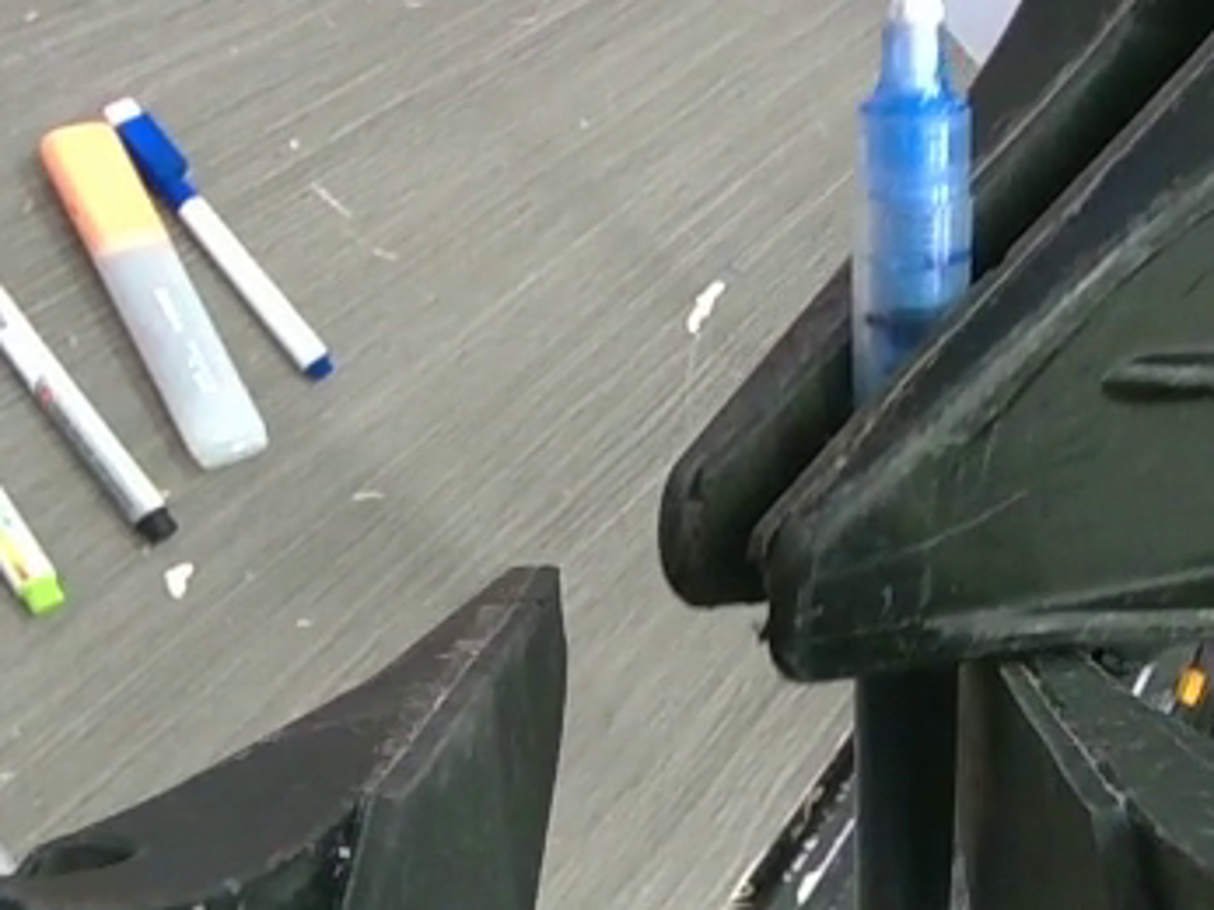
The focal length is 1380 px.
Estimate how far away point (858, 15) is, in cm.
70.5
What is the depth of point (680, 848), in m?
0.44
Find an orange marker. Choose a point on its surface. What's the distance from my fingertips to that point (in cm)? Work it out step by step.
Where the fingertips would meet: at (749, 599), depth ≈ 14.9 cm
Orange marker: at (113, 211), depth ≈ 41.6 cm
Forward = object depth - fingertip depth = 41.6 - 14.9 = 26.7 cm
Right of the fingertips ≈ -19.8 cm
Down from the fingertips ≈ -8.8 cm
Straight-line distance = sqrt(forward^2 + right^2 + down^2) = sqrt(26.7^2 + (-19.8)^2 + (-8.8)^2) = 34.4 cm
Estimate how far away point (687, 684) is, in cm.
47.0
